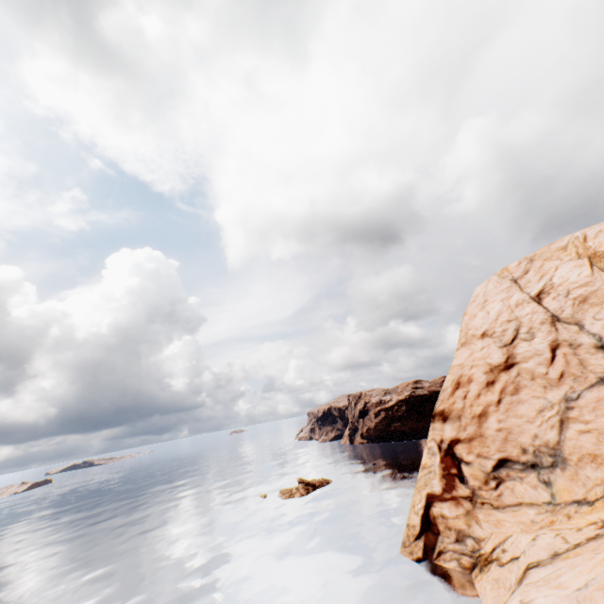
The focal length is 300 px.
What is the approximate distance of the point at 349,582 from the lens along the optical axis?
25562 mm

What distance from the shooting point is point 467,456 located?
3403 centimetres

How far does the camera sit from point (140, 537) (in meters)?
46.6

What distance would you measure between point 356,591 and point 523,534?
44.6 ft

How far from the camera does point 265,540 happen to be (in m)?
37.1

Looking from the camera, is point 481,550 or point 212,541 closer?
point 481,550

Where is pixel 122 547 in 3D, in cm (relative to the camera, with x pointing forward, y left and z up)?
(4372, 2603, -3559)

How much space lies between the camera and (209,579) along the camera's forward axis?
30.3 m

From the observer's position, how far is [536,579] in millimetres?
15961

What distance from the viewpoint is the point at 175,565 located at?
34.9 metres

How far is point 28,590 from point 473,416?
56.1 m

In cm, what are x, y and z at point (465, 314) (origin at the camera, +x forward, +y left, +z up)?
(4272, -2316, -180)

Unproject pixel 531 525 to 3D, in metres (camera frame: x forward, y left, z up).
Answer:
(25.70, -19.56, -19.00)

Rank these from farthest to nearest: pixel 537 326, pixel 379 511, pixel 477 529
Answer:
pixel 379 511, pixel 537 326, pixel 477 529

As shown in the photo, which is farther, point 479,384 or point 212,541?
point 212,541

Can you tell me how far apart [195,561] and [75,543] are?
3048 cm

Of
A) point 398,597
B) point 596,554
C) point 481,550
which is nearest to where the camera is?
point 596,554

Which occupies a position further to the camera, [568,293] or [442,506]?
[568,293]

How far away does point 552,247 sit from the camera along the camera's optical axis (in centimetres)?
3600

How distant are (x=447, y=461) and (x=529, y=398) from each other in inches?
444

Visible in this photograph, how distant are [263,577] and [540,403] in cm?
3192

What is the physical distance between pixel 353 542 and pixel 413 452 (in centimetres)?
4285

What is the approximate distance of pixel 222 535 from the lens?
1623 inches
